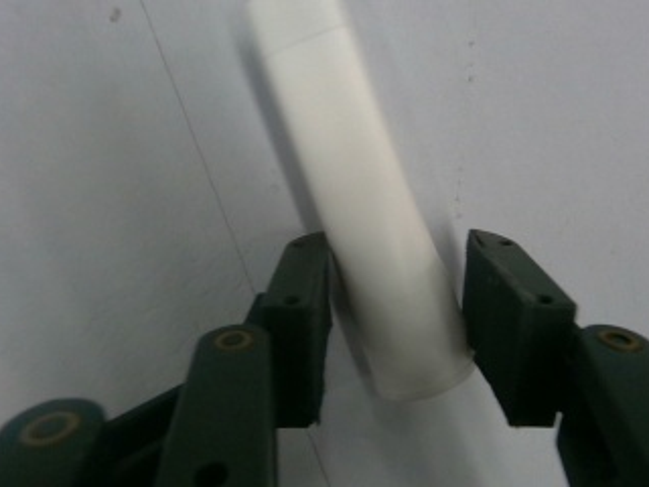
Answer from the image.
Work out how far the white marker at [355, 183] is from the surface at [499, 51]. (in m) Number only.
0.057
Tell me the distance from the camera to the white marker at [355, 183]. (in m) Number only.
0.091
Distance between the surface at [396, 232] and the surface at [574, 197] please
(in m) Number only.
0.058
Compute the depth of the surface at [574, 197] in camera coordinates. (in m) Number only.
0.114
